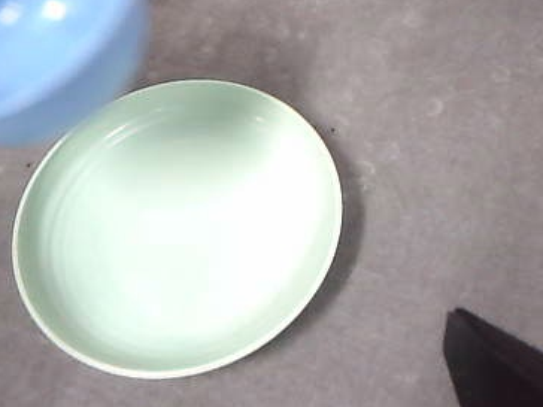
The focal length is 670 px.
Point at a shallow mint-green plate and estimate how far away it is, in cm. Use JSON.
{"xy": [176, 231], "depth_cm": 41.4}
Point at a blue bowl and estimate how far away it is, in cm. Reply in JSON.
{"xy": [8, 72], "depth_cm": 37.4}
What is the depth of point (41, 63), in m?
0.37
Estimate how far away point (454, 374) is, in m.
0.12
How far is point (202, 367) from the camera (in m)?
0.35
